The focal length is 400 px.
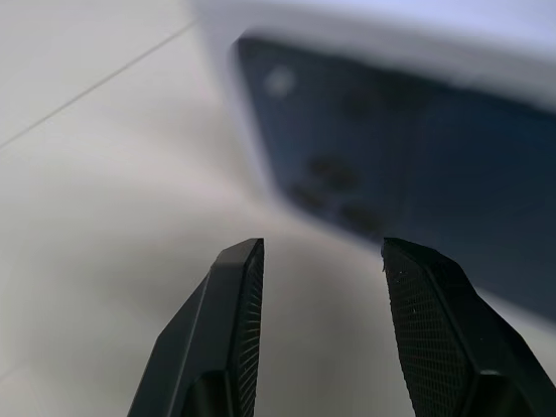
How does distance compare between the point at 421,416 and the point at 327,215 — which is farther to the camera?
the point at 327,215

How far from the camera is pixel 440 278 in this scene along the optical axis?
7.1 centimetres

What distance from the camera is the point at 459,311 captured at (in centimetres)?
6.4

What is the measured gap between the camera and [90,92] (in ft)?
0.686

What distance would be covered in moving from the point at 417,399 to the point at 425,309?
0.66 inches

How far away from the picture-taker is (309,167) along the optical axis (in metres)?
0.106

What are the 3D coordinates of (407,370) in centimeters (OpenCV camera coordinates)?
(2.5, 3.1, 7.5)

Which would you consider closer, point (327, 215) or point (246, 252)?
point (246, 252)

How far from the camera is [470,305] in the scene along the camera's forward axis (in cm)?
6.5

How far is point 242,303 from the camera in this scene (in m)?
0.069

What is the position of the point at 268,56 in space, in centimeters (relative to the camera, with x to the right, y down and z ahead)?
(-0.2, -3.1, 8.2)

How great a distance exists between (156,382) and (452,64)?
67 millimetres

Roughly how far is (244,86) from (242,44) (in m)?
0.013

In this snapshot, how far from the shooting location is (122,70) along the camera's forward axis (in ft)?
0.712

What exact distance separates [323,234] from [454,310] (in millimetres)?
56

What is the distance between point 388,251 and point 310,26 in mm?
49

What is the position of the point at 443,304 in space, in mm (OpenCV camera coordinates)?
(28, 16, 66)

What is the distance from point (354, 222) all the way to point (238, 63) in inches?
2.09

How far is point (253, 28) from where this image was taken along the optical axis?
0.076m

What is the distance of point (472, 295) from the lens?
0.067m
